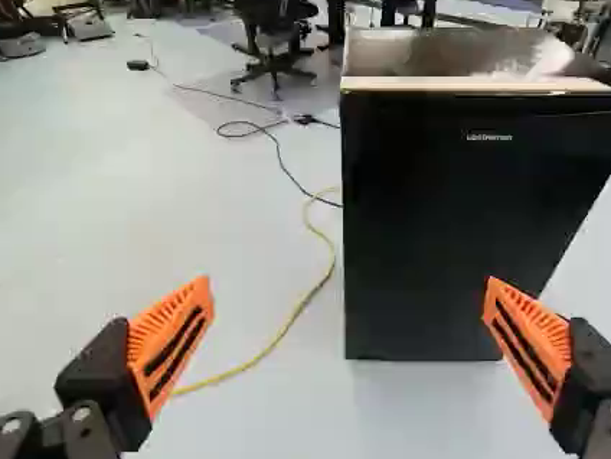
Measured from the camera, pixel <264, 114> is 226.2 cm away.
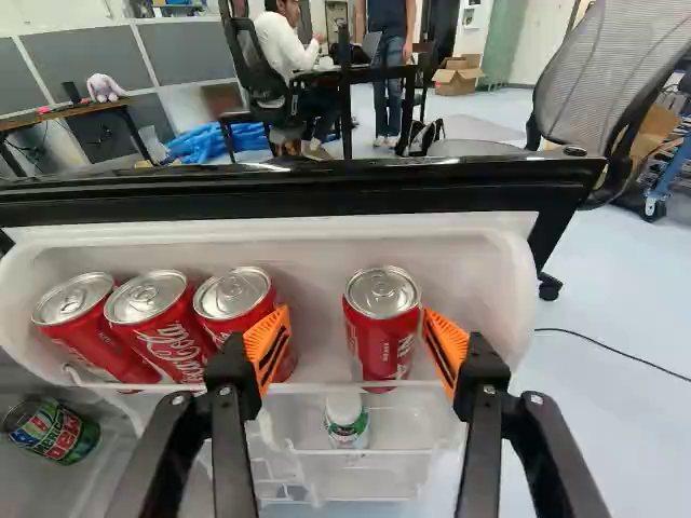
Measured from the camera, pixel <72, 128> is 216.1 cm away.
